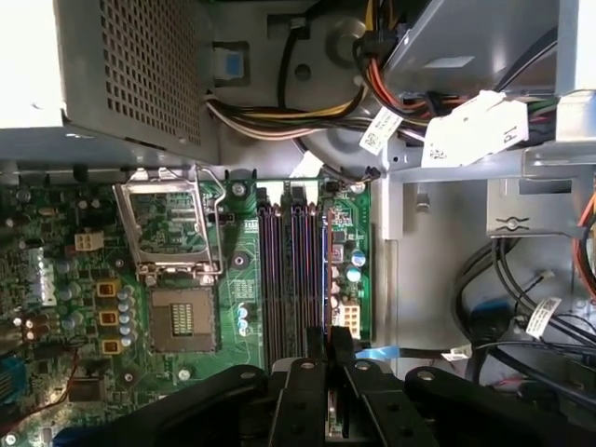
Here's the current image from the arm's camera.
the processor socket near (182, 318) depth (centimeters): 23.0
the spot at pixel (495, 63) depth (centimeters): 16.3
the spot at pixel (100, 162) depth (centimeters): 18.4
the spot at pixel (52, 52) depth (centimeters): 7.8
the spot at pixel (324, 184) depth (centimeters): 22.0
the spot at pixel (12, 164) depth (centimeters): 18.8
